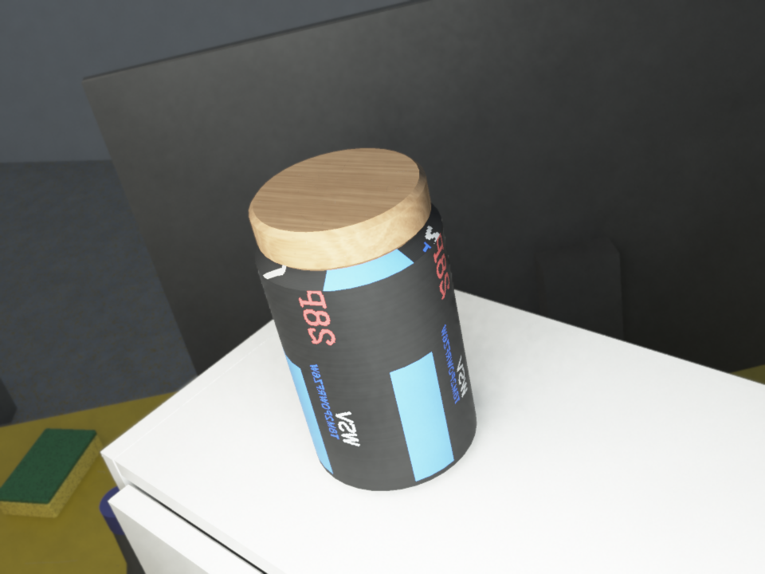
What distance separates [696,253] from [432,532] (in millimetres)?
416

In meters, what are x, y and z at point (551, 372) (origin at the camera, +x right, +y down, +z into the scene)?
(0.075, 0.038, 0.388)

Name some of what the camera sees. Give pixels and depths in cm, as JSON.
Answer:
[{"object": "jar", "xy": [366, 316], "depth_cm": 29.5}]

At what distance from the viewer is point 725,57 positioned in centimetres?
58.1

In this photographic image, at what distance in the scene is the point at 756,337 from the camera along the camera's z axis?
71.4 centimetres

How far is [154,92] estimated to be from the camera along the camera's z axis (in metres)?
0.540

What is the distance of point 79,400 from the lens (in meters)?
2.538

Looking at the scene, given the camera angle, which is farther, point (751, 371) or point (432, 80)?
point (751, 371)

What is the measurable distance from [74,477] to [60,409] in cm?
169.4

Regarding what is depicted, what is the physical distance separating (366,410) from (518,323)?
0.424 ft

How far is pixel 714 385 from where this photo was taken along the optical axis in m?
0.363

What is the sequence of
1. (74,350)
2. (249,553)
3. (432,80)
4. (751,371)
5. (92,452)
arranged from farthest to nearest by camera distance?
(74,350)
(92,452)
(751,371)
(432,80)
(249,553)

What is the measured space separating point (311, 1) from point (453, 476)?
312.4 centimetres

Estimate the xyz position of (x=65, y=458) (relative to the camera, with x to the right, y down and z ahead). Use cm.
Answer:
(-34.1, 18.4, 94.7)

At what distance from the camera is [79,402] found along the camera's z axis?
2528 millimetres

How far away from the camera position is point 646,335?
69.7cm

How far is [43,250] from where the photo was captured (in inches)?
133.28

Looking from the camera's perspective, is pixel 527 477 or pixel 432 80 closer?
pixel 527 477
